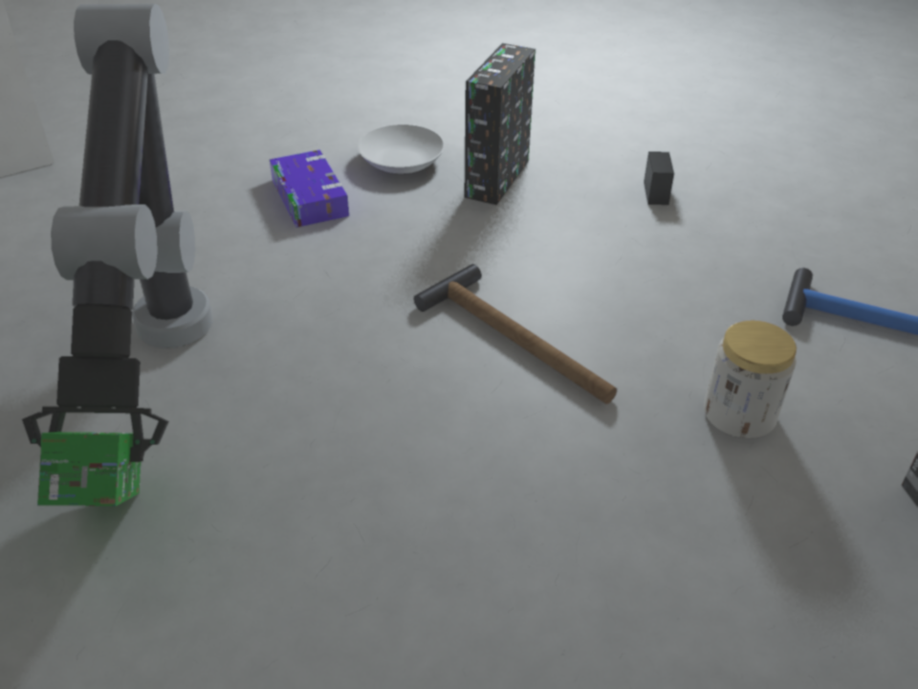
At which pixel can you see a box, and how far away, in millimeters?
(498, 122), 1426 millimeters

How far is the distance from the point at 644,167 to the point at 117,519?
104.8 centimetres

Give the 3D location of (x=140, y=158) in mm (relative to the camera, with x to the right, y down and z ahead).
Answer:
(-355, -207, 1028)

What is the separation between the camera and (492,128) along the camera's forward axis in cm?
143.7

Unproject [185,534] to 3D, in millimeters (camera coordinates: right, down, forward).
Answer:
(-301, 209, 1017)

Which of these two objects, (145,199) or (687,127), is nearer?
(145,199)

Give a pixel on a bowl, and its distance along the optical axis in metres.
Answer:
(401, 147), 1.657 metres

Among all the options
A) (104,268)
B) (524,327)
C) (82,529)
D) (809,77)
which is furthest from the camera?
(809,77)

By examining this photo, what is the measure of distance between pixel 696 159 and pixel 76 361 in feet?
3.680

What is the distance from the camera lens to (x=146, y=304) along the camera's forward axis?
1245 mm

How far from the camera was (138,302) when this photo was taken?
1269 mm

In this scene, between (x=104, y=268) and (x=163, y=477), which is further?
(x=163, y=477)

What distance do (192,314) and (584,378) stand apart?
0.533 metres

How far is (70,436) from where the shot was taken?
879 millimetres

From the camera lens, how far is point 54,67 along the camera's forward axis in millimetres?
1912

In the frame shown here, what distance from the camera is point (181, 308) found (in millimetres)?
1241

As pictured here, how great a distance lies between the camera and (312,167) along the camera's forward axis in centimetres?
153.3

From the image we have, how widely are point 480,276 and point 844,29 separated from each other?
1.270m

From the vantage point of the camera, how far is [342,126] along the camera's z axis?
172.6 cm
